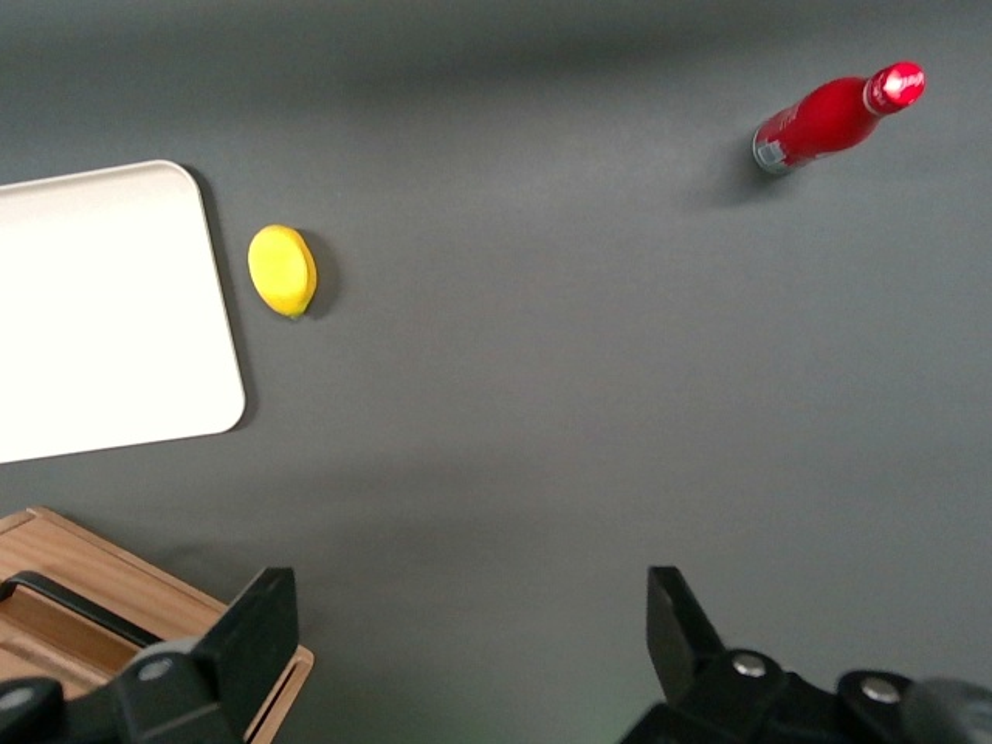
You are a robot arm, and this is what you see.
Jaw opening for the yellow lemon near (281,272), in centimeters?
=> 6.2 cm
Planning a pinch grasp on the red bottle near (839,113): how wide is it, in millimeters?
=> 53 mm
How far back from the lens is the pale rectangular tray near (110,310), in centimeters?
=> 59.8 cm
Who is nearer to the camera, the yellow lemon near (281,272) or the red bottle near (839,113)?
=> the red bottle
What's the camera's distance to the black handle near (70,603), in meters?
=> 0.512 m
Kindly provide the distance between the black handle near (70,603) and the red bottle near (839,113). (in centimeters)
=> 73.8 cm
